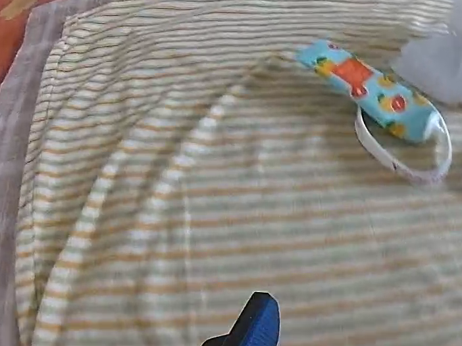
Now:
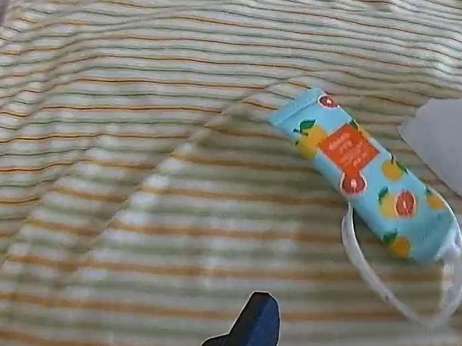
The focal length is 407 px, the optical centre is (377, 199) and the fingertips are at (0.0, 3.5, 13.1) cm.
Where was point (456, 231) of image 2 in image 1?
[438, 116]
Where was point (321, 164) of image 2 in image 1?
[334, 82]
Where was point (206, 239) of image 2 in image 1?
[258, 141]
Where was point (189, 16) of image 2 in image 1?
[221, 10]
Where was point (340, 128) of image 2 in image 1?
[344, 61]
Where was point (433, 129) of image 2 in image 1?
[415, 60]
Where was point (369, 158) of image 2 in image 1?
[368, 76]
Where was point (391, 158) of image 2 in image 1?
[383, 76]
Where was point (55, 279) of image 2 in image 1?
[143, 183]
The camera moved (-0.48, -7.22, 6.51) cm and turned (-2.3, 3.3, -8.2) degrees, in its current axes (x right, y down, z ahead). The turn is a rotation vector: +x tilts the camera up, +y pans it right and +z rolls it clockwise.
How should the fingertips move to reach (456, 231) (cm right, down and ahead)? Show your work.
Match in image 1: (438, 116)
Lens distortion: small
Corrected for the turn = (438, 116) rotated by (2.3, -3.3, 8.2) degrees = (427, 108)
Disparity in y = 108 - 231 = -123 px
Pixels from centre = 108 - 199 = -91 px
Depth = (focal length × move down - pixels from centre × move ahead) / disparity = (407 × (-7.22) - (-91) × 6.51) / (-123) = (-2938.54 - (-592.41)) / (-123) = -2346.13 / (-123) = 19.1 cm
Right of the camera = (x - centre x) × depth / focal length = (456 - 377) × 19.1 / 407 = 3.7 cm
Down from the camera = (y - centre y) × depth / focal length = (231 - 199) × 19.1 / 407 = 1.5 cm
Offset = (right, down, depth) - fingertips = (3.7, 1.5, 19.1) - (0.0, 3.5, 13.1) = (3.7, -2.0, 6.0) cm
Would the fingertips close on that exact spot? no
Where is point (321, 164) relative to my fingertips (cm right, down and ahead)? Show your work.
Match in image 1: (334, 82)
Lens distortion: small
Corrected for the turn = (334, 82) rotated by (2.3, -3.3, 8.2) degrees = (328, 57)
Disparity in y = 57 - 164 = -107 px
Pixels from centre = 57 - 199 = -142 px
Depth = (focal length × move down - pixels from centre × move ahead) / disparity = (407 × (-7.22) - (-142) × 6.51) / (-107) = (-2938.54 - (-924.42)) / (-107) = -2014.12 / (-107) = 18.8 cm
Right of the camera = (x - centre x) × depth / focal length = (321 - 377) × 18.8 / 407 = -2.6 cm
Down from the camera = (y - centre y) × depth / focal length = (164 - 199) × 18.8 / 407 = -1.6 cm
Offset = (right, down, depth) - fingertips = (-2.6, -1.6, 18.8) - (0.0, 3.5, 13.1) = (-2.6, -5.1, 5.7) cm
Would the fingertips close on that exact spot? no
